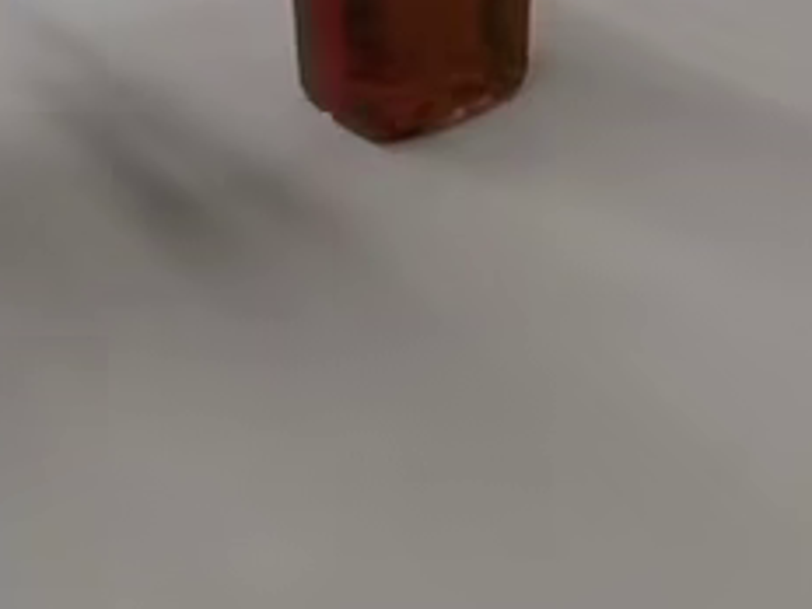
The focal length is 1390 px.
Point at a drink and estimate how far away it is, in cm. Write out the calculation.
Location: (414, 15)
Opposite edges: (300, 32), (529, 3)
Apparent span = sqrt((529 - 300)**2 + (32 - 3)**2) = 231 px
Actual span ~ 5.8 cm
Distance from the camera = focal length * actual span / apparent span = 1390 * 5.8 / 231 = 34.9 cm
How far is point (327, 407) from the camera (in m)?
0.275
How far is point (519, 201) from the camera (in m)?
0.329
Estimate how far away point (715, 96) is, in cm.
35.9
